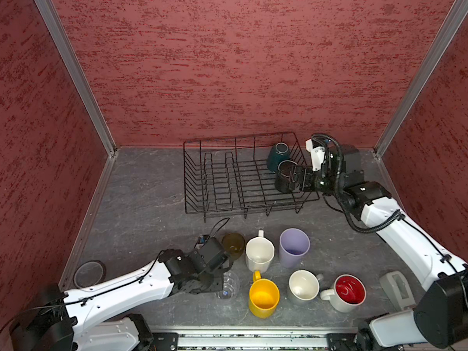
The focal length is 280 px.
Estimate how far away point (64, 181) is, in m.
0.917
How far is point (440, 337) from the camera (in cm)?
44.8
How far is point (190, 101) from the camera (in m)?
1.083
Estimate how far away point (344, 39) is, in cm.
90.3
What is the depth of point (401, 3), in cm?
82.5
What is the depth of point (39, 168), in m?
0.815
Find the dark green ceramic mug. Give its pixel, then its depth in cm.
(280, 152), 105.0 cm
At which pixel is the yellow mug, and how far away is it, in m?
(264, 294), 0.833 m
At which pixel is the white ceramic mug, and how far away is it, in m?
(259, 250), 0.877 m
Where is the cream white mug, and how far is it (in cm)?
(303, 285), 84.3 cm
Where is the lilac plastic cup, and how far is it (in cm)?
(294, 243), 85.1 cm
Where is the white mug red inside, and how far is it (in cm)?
(348, 292), 83.6 cm
